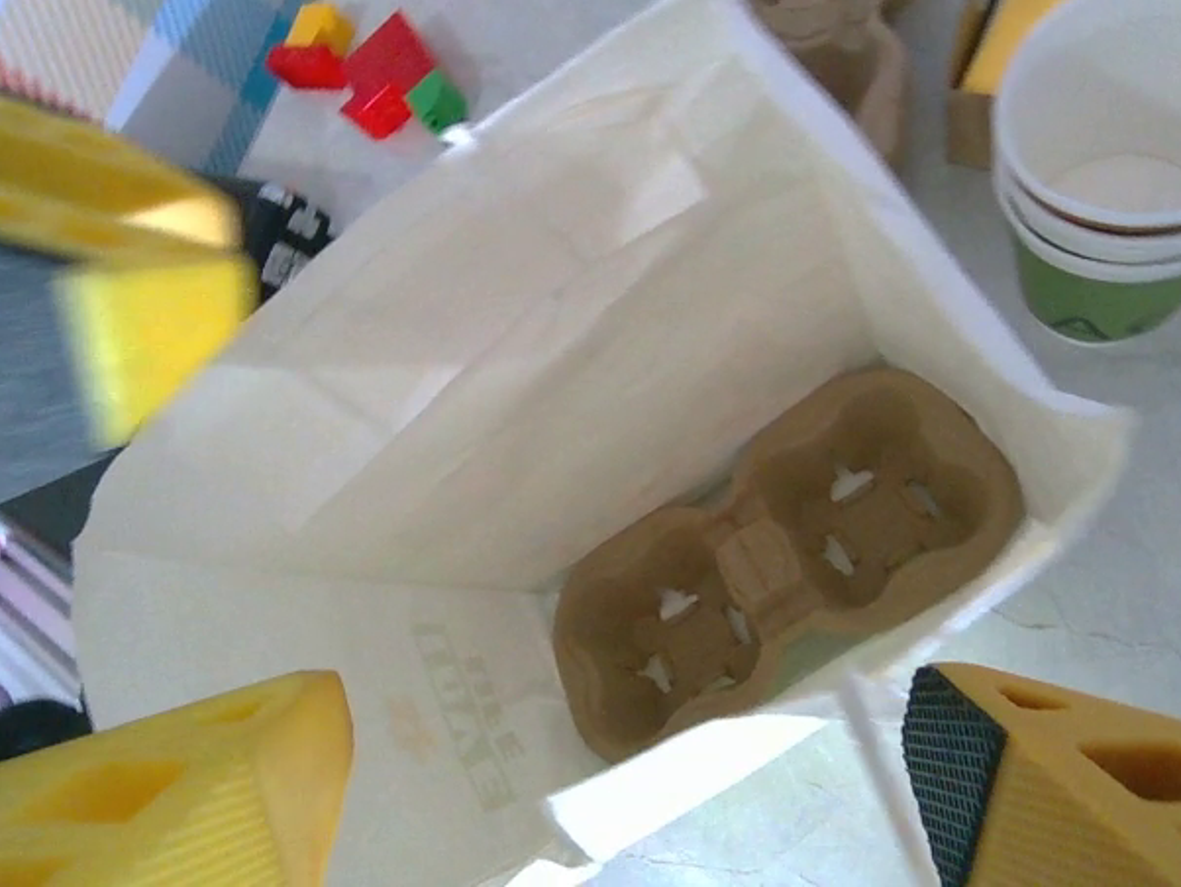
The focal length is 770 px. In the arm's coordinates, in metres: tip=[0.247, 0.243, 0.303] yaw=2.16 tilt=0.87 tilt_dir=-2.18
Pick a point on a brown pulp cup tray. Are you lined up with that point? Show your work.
Brown pulp cup tray: at (783, 554)
Going straight down, the gripper lands at: (880, 688)
Gap right in the image ≈ -0.029 m
Gap up in the image ≈ 0.056 m
Image right, in the arm's axes = (cos(yaw), sin(yaw)) = (cos(2.16), sin(2.16)) = (-0.556, 0.831)
Image up, in the arm's axes = (-sin(yaw), cos(yaw)) = (-0.831, -0.556)
Move = gap right × image right + gap up × image up = -0.029 × (-0.556, 0.831) + 0.056 × (-0.831, -0.556) = (-0.030, -0.055) m
New position = tip + move = (0.247, 0.243) + (-0.030, -0.055) = (0.217, 0.188) m
Distance to move = √((-0.030)² + (-0.055)²) = 0.063 m
Lined up (within 0.02 m)? 0.063 ≥ 0.02, so no
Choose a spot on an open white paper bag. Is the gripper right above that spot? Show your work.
Open white paper bag: at (489, 338)
Going straight down, the gripper lands at: (880, 688)
Gap right in the image ≈ -0.072 m
Gap up in the image ≈ 0.094 m
Image right, in the arm's axes = (cos(yaw), sin(yaw)) = (cos(2.16), sin(2.16)) = (-0.556, 0.831)
Image up, in the arm's axes = (-sin(yaw), cos(yaw)) = (-0.831, -0.556)
Move = gap right × image right + gap up × image up = -0.072 × (-0.556, 0.831) + 0.094 × (-0.831, -0.556) = (-0.038, -0.112) m
New position = tip + move = (0.247, 0.243) + (-0.038, -0.112) = (0.209, 0.131) m
Distance to move = √((-0.038)² + (-0.112)²) = 0.118 m
Lined up (within 0.02 m)? 0.118 ≥ 0.02, so no
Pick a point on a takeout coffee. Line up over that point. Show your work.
Takeout coffee: at (1125, 161)
Going straight down, the gripper lands at: (880, 688)
Gap right in the image ≈ 0.119 m
Gap up in the image ≈ 0.191 m
Image right, in the arm's axes = (cos(yaw), sin(yaw)) = (cos(2.16), sin(2.16)) = (-0.556, 0.831)
Image up, in the arm's axes = (-sin(yaw), cos(yaw)) = (-0.831, -0.556)
Move = gap right × image right + gap up × image up = 0.119 × (-0.556, 0.831) + 0.191 × (-0.831, -0.556) = (-0.225, -0.007) m
New position = tip + move = (0.247, 0.243) + (-0.225, -0.007) = (0.022, 0.236) m
Distance to move = √((-0.225)² + (-0.007)²) = 0.225 m
Lined up before moving (within 0.02 m)? 0.225 ≥ 0.02, so no
